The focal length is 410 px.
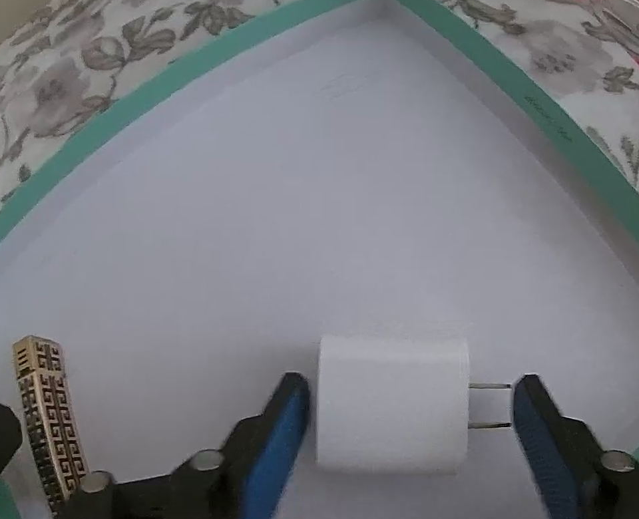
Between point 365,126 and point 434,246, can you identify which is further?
point 365,126

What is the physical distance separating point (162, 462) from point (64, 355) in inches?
2.68

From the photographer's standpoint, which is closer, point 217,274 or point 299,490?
point 299,490

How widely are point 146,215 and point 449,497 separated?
163 millimetres

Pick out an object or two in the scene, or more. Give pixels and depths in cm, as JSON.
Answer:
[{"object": "white charger", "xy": [391, 403], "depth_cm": 10.2}]

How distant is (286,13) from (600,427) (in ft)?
0.712

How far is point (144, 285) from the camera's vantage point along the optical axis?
15.9cm

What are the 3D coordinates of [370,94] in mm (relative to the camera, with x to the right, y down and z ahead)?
(20, -74, 171)

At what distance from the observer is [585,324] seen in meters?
0.124

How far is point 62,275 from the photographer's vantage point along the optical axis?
17.0 centimetres

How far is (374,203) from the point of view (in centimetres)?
15.3

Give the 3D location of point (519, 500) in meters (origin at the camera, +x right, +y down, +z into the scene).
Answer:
(0.064, 0.083, 0.109)

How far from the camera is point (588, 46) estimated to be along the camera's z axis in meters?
0.169

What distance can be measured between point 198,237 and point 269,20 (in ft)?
0.337

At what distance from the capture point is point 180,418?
0.456 ft

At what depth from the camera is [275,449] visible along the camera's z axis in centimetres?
8.8

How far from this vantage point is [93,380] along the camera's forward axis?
0.494ft

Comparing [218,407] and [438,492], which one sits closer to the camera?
[438,492]
